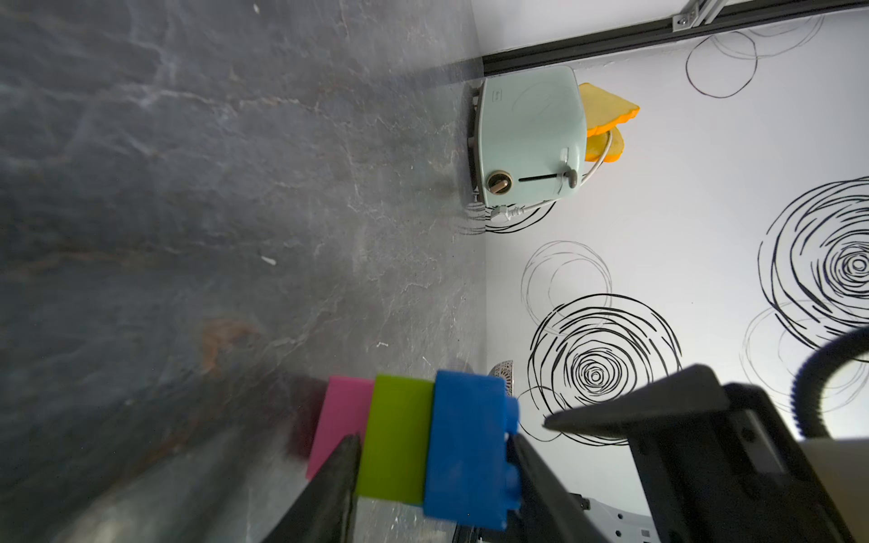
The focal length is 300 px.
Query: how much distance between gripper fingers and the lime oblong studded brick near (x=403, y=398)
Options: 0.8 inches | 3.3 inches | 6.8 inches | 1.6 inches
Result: 0.8 inches
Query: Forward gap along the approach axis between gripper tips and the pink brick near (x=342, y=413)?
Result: 0.4 inches
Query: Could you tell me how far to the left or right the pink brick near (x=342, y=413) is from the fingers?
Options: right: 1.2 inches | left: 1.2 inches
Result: left: 1.2 inches
